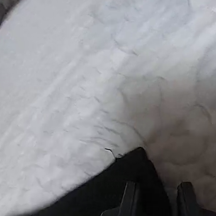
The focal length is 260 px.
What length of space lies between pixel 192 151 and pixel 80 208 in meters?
0.080

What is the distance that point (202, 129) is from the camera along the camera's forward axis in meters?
0.121

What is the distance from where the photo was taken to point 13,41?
0.328 meters

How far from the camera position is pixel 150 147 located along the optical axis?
0.137 metres

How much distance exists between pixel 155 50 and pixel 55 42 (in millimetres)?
123

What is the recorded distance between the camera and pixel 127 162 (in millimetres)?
141

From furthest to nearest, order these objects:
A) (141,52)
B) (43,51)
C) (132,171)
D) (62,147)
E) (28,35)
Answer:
(28,35), (43,51), (62,147), (141,52), (132,171)

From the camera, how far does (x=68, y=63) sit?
21.4cm

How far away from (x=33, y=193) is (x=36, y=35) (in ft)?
0.576

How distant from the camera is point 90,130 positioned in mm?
171

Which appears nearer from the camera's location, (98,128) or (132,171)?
(132,171)

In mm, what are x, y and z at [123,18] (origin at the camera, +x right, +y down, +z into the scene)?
(10, -69, 189)

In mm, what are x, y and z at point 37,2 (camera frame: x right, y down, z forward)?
(-104, -148, 332)

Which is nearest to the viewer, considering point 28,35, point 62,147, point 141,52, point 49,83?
point 141,52

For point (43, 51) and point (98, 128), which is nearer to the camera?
point (98, 128)

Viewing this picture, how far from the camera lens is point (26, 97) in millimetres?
244

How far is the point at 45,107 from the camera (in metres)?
0.215

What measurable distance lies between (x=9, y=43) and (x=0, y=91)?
82 mm

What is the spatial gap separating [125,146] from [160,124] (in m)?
0.025

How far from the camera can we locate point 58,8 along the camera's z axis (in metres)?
0.273

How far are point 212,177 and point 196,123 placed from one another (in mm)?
29

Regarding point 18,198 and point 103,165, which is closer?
point 103,165

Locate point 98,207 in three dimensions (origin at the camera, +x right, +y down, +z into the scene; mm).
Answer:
(-7, 59, 144)
